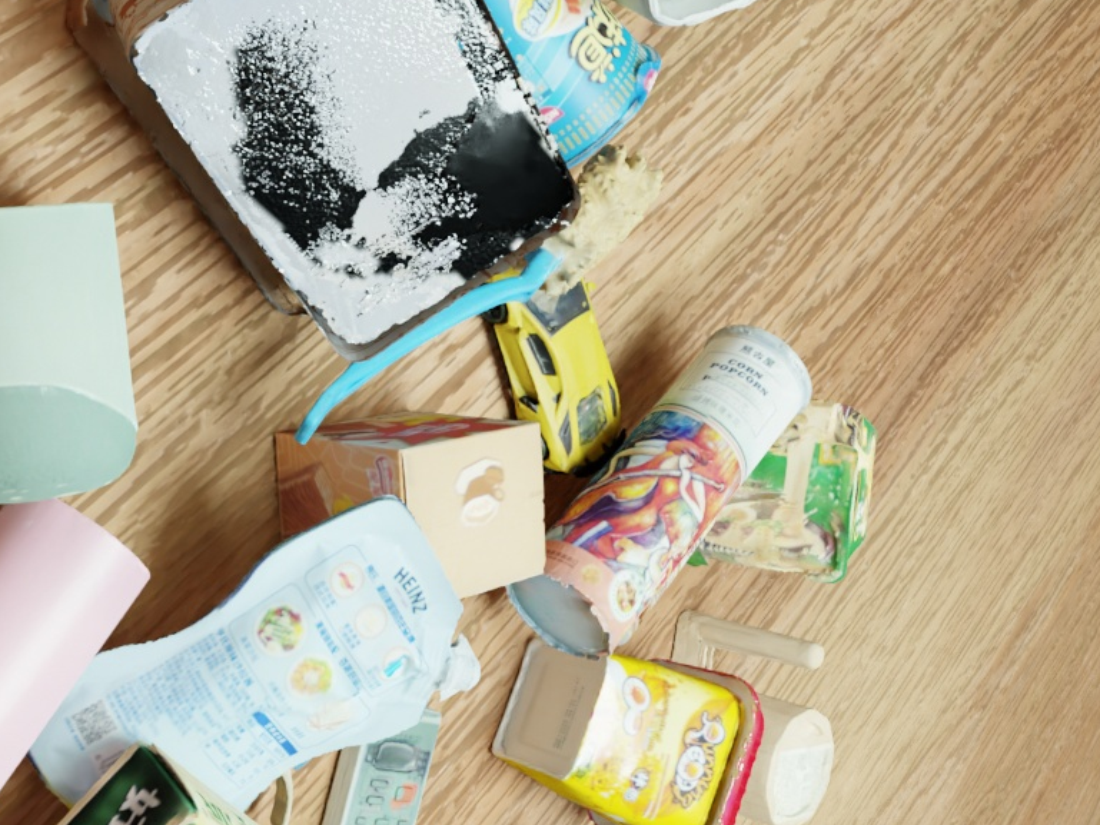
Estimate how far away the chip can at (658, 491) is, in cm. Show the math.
Opposite edges: (781, 339), (546, 643)
Real size across the line of sight ≈ 21.7 cm
Apparent size = √((781 − 546)² + (643 − 339)²) = 384 px
Focal length ≈ 1310 px
Distance = focal length × real size ÷ apparent size = 1310 × 21.7 ÷ 384 = 74.0 cm
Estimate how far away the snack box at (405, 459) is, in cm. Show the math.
Opposite edges: (279, 505), (544, 505)
Real size across the line of sight ≈ 12.9 cm
Apparent size = 544 − 279 = 265 px
Distance = focal length × real size ÷ apparent size = 1310 × 12.9 ÷ 265 = 63.8 cm
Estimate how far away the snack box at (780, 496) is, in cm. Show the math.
Opposite edges: (856, 410), (758, 569)
Real size across the line of sight ≈ 12.4 cm
Apparent size = √((856 − 758)² + (569 − 410)²) = 187 px
Distance = focal length × real size ÷ apparent size = 1310 × 12.4 ÷ 187 = 86.9 cm
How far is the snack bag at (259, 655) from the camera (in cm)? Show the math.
Opposite edges: (48, 789), (447, 578)
Real size across the line of sight ≈ 19.6 cm
Apparent size = √((447 − 48)² + (789 − 578)²) = 451 px
Distance = focal length × real size ÷ apparent size = 1310 × 19.6 ÷ 451 = 56.9 cm
